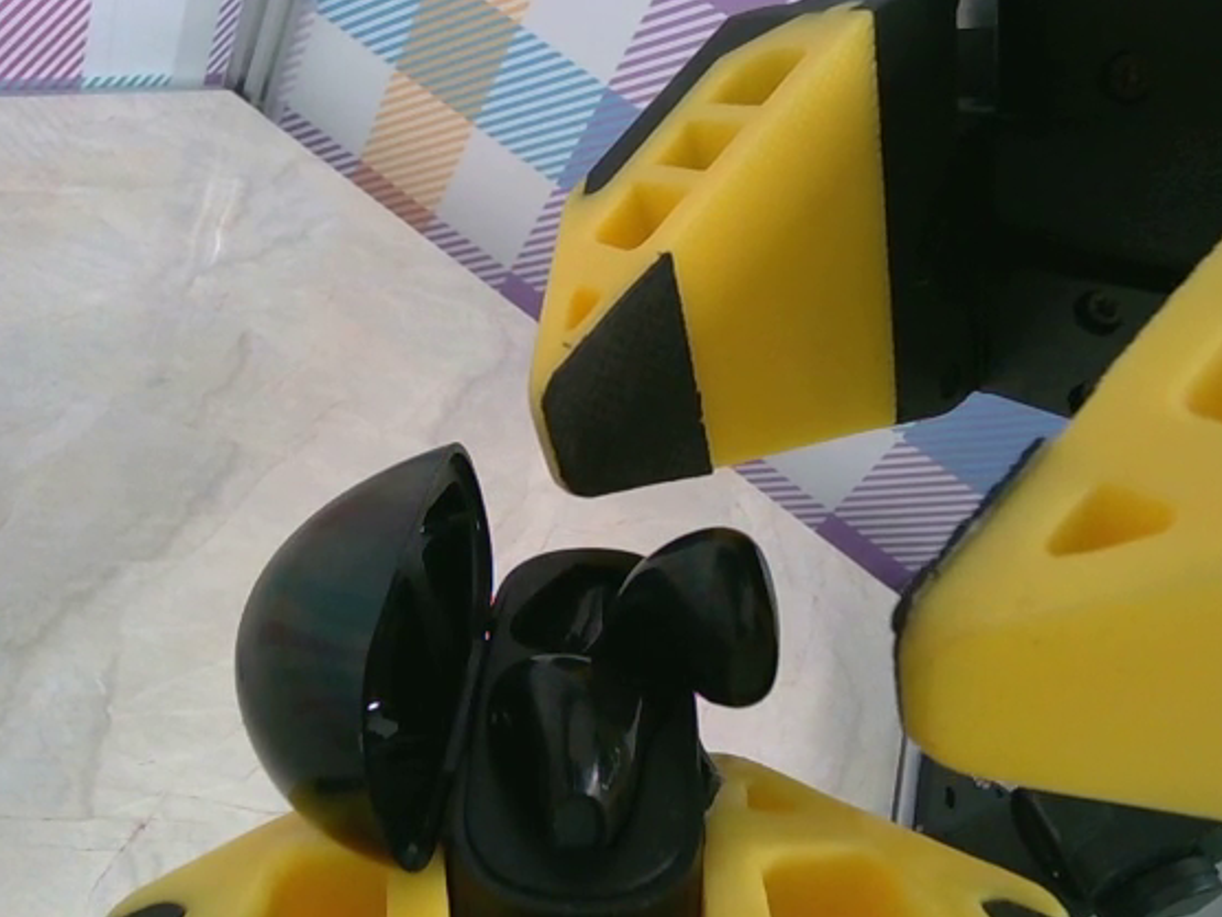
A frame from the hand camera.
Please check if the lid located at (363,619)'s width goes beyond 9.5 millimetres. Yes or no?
Yes.
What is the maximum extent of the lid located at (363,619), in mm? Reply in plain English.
close to 34 millimetres
